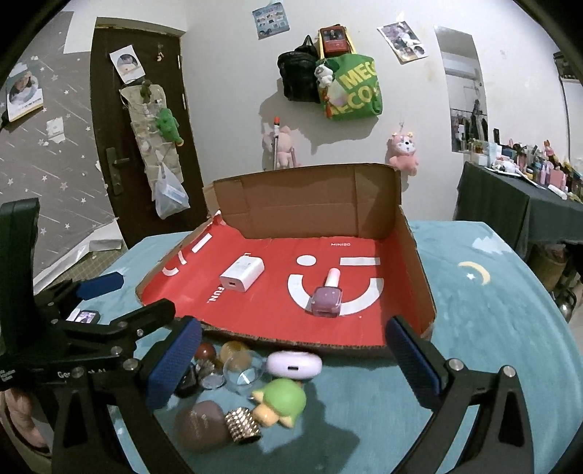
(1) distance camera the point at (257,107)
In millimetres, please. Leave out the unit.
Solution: 1175
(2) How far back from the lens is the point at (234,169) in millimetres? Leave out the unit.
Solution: 1455
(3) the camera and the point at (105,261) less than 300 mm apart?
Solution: no
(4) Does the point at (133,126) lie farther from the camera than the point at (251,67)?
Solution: no
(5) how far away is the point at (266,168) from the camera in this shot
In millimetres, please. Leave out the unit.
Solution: 1390
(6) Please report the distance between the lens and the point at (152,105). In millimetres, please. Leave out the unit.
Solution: 912
